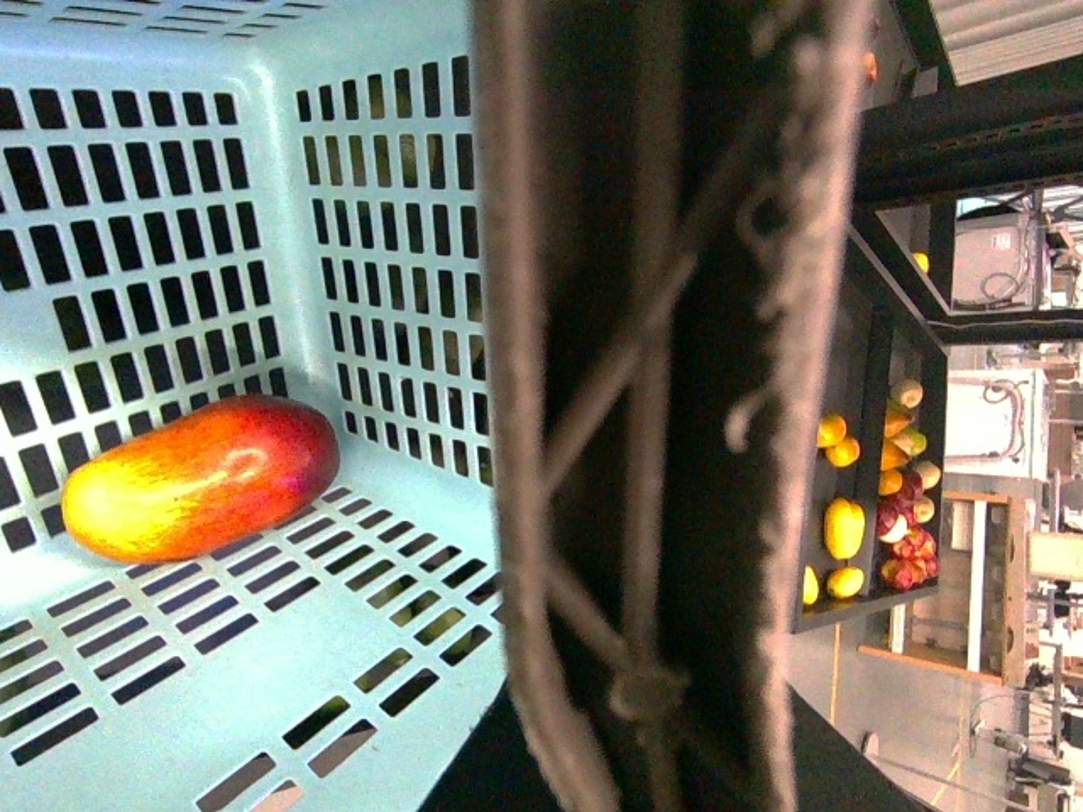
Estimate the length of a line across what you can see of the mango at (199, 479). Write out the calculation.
Actual size ≈ 5.6 cm
Opposite edges: (176, 422), (227, 545)
Apparent size = sqrt((227 - 176)^2 + (545 - 422)^2) = 133 px
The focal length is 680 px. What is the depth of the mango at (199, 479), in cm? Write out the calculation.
Depth = focal length * actual size / apparent size = 680 * 5.6 / 133 = 28.6 cm
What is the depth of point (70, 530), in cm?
26.2
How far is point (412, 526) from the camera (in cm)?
32.1
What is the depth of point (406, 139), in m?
0.26
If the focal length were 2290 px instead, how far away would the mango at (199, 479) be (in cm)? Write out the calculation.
Depth = focal length * actual size / apparent size = 2290 * 5.6 / 133 = 96.4 cm
